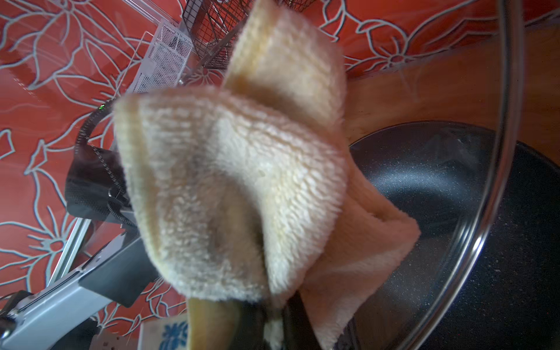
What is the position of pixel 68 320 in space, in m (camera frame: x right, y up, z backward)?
(-0.266, -0.181, -0.254)

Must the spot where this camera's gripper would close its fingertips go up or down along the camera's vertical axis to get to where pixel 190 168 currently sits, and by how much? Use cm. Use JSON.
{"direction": "up", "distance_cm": 5.1}

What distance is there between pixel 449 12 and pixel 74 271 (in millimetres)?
657

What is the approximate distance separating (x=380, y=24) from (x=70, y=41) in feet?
2.530

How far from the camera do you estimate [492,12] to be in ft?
0.988

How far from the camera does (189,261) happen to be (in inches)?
2.73

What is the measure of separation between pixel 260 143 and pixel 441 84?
44.6 centimetres

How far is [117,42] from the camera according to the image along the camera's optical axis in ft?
1.899

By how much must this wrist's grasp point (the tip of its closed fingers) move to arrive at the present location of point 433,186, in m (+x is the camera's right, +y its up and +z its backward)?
(0.229, 0.029, -0.185)

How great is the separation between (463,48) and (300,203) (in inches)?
19.06

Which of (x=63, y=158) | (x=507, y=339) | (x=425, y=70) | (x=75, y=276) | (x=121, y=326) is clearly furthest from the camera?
(x=121, y=326)

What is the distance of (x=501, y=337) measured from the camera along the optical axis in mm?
209

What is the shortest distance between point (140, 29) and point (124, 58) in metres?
0.103

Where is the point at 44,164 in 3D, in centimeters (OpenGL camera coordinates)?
(-60.7, 1.5, -51.8)

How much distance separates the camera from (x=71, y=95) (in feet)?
1.755

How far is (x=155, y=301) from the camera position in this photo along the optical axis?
707mm

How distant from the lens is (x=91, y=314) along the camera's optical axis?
260 mm

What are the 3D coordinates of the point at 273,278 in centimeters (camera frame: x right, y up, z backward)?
(0.0, -3.9, -7.6)

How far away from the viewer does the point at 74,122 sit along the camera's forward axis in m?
0.543

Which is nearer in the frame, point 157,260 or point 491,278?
point 157,260

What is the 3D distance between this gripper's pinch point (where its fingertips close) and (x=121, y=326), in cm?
87.6

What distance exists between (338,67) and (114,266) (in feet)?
1.020

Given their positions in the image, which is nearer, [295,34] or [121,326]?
[295,34]

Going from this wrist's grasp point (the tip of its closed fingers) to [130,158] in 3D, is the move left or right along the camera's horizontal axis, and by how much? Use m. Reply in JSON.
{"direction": "left", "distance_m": 0.040}

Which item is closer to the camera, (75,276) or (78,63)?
(75,276)

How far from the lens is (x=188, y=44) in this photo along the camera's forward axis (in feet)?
1.918

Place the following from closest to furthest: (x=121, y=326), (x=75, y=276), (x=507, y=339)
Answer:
(x=507, y=339), (x=75, y=276), (x=121, y=326)
